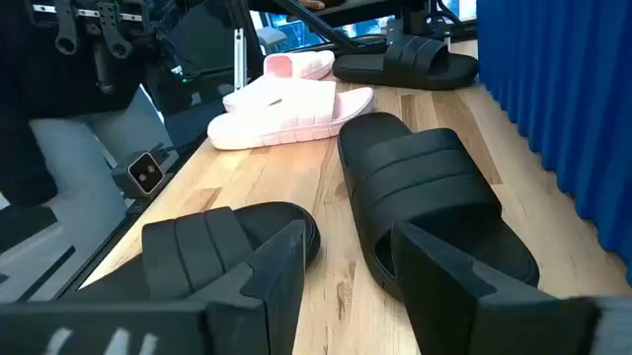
The distance between the lens and the point at 164,72 is 0.80 meters.
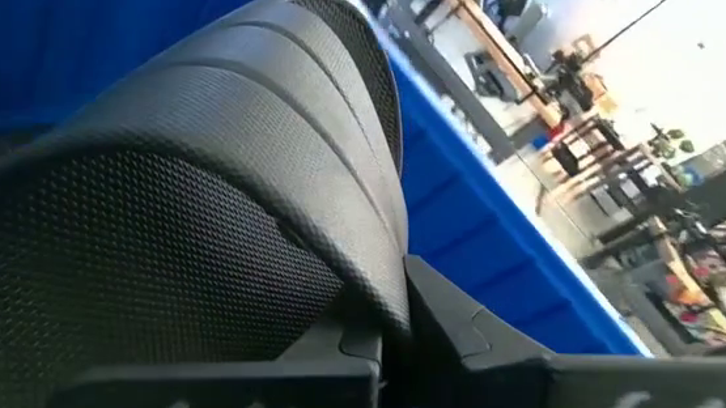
The distance between the lens and the point at 335,213 is 0.08 meters.
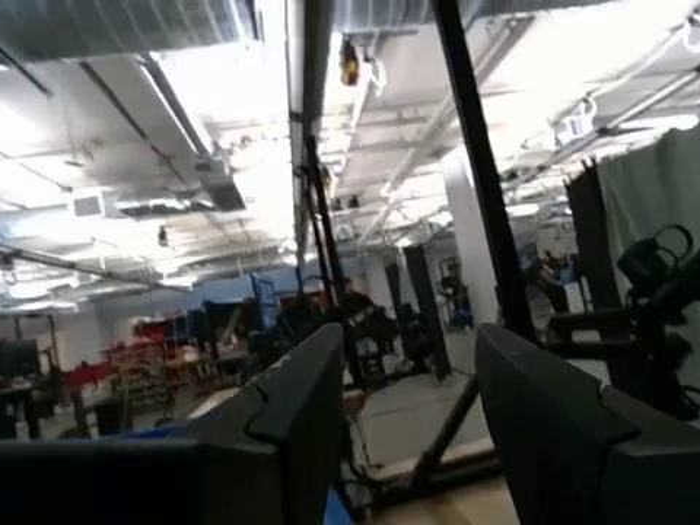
The distance between the lens and the point at 616,339 is 0.91 meters.
